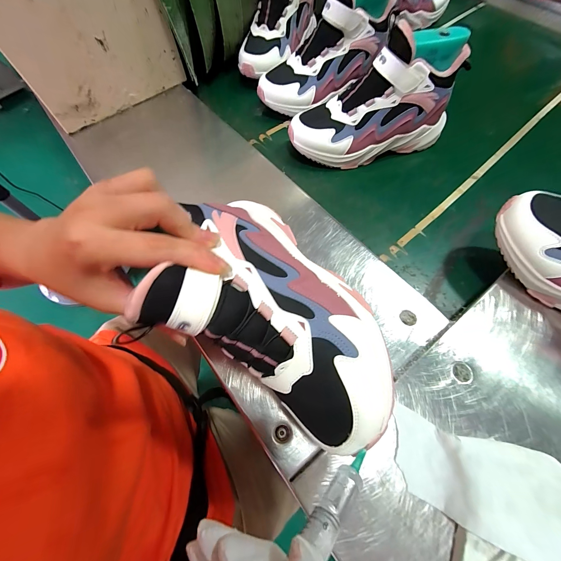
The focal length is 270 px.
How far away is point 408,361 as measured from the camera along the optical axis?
0.282 metres

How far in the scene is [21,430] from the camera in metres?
0.173

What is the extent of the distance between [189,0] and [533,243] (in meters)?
0.605

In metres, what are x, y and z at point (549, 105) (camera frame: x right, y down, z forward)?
(0.502, -0.328, 0.499)

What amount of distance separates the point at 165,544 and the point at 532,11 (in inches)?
48.31

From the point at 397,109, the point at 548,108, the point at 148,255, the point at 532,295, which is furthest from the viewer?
the point at 548,108

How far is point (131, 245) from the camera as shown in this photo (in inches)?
6.41

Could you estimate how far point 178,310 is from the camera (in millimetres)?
169

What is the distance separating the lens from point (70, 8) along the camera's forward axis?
14.52 inches

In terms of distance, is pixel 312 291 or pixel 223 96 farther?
pixel 223 96

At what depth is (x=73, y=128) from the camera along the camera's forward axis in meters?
0.459

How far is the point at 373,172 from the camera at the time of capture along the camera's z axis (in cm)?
45.9

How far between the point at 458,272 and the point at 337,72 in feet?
1.314

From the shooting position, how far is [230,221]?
0.240 meters

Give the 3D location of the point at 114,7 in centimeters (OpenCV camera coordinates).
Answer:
(-24.6, -40.4, 39.4)

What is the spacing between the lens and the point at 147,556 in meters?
0.278

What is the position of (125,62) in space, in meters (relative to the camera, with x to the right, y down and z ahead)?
(-0.258, -0.365, 0.446)

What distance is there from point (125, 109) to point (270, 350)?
537 mm

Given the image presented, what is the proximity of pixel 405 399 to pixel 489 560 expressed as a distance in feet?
0.388

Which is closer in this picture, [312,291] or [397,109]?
[312,291]

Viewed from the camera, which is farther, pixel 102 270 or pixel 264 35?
pixel 264 35

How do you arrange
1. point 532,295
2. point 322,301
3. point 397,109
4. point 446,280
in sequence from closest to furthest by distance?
point 322,301 → point 532,295 → point 446,280 → point 397,109

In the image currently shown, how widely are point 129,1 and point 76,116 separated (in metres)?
0.191
